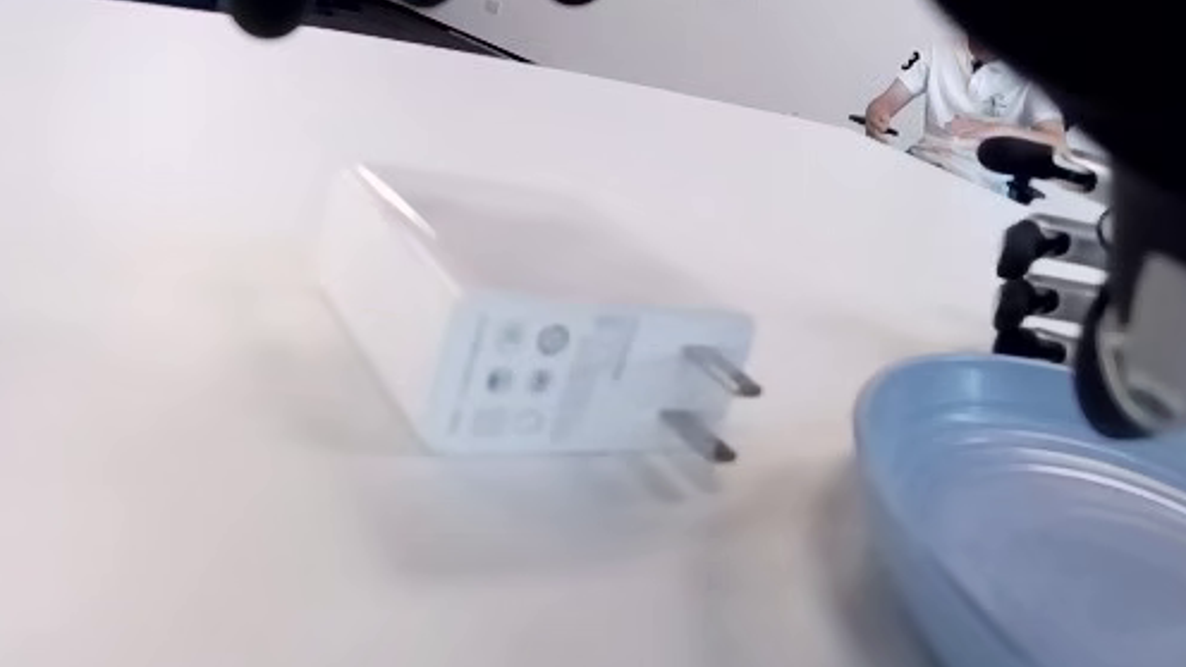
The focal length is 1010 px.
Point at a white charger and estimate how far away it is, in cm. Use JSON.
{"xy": [510, 319], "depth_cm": 14.3}
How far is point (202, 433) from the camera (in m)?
0.135
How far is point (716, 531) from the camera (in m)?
0.149
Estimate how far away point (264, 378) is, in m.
0.156
